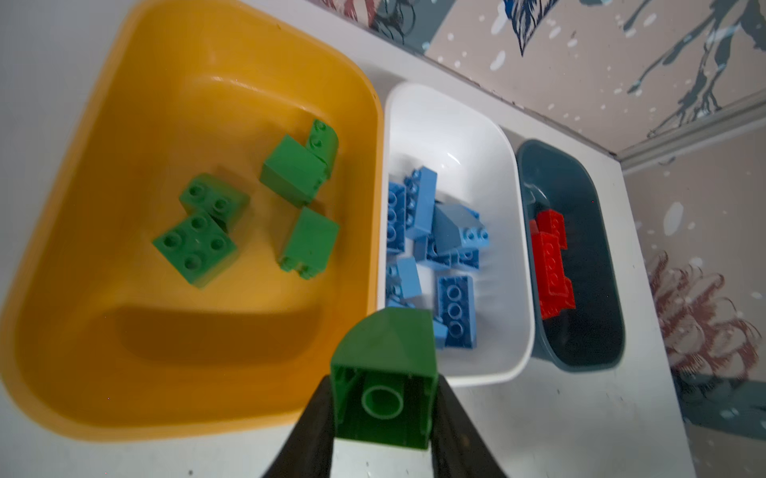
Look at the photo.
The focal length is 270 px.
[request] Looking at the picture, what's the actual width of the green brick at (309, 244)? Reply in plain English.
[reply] The real width of the green brick at (309, 244) is roughly 32 mm.
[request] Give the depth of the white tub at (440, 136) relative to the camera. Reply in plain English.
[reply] In camera coordinates, the white tub at (440, 136) has a depth of 311 mm.
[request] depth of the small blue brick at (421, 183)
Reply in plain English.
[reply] The small blue brick at (421, 183) appears at a camera distance of 265 mm.
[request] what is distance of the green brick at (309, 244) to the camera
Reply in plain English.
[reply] The green brick at (309, 244) appears at a camera distance of 199 mm.
